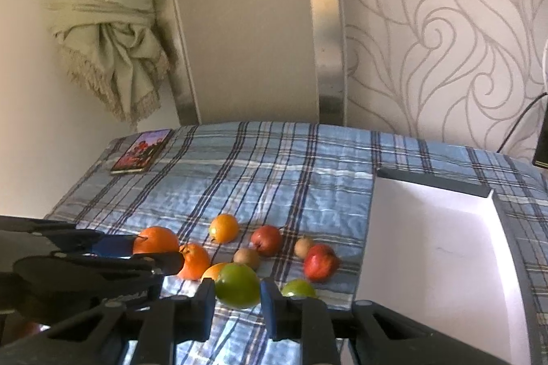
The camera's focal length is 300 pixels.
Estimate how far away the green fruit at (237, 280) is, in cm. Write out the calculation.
Real span: about 2.3 cm
Edges: (237, 263), (237, 308)
Span in pixels = 308 - 263 = 45 px
Distance from the camera = focal length * real span / span in pixels = 300 * 2.3 / 45 = 15.3 cm
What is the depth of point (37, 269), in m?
0.118
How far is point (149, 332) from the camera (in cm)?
7.2
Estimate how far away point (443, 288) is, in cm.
23.3
